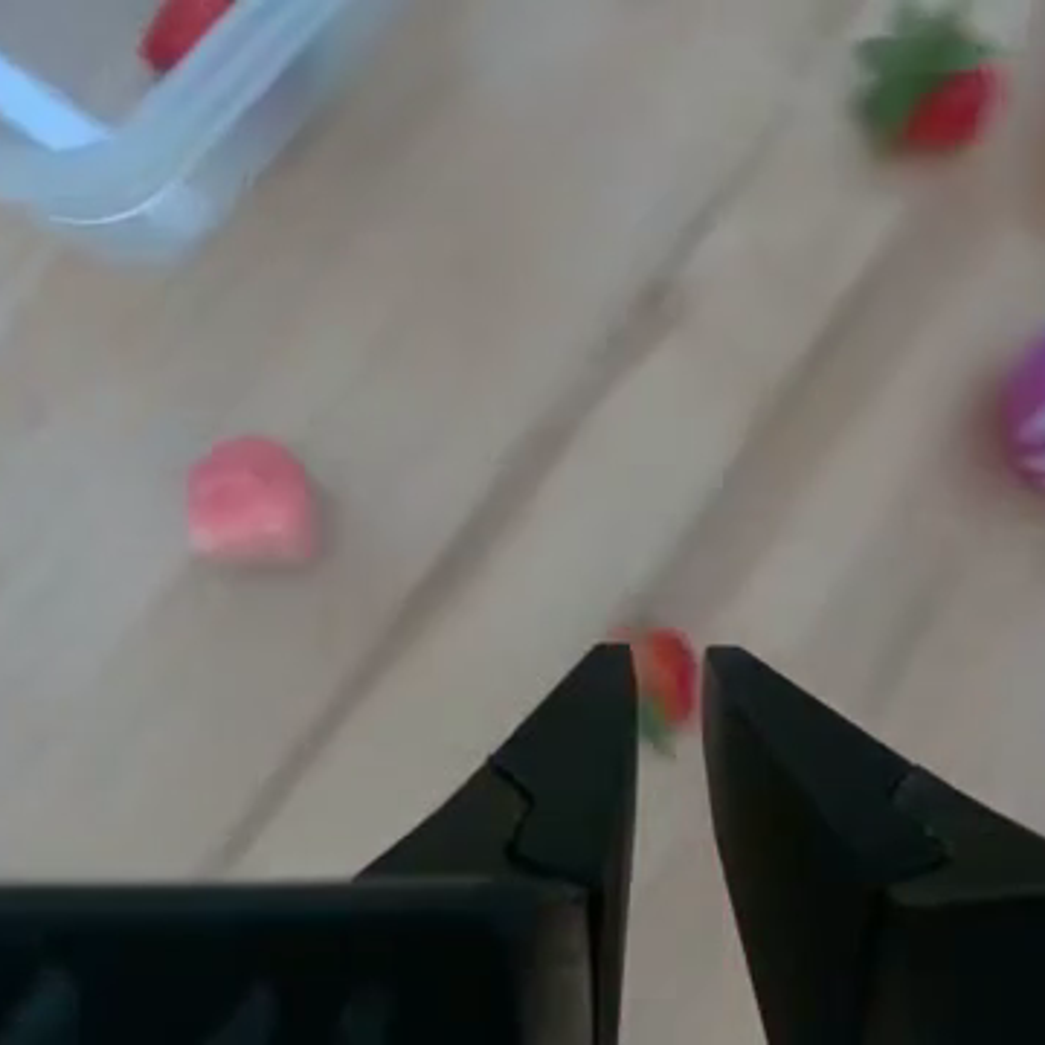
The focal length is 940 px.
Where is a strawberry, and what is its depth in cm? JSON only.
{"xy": [666, 674], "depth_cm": 23.2}
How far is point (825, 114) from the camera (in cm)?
27.5
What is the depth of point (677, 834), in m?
0.246
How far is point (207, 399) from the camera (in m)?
0.227
